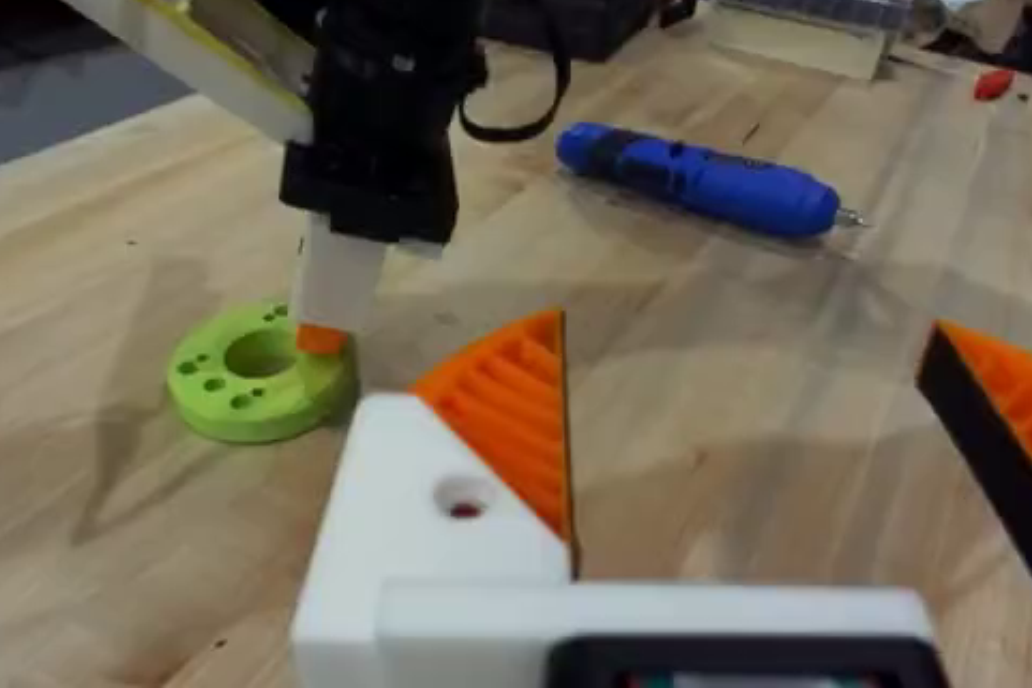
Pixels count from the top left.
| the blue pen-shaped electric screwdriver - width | 43 mm |
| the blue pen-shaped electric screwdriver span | 231 mm |
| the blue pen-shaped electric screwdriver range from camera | 527 mm |
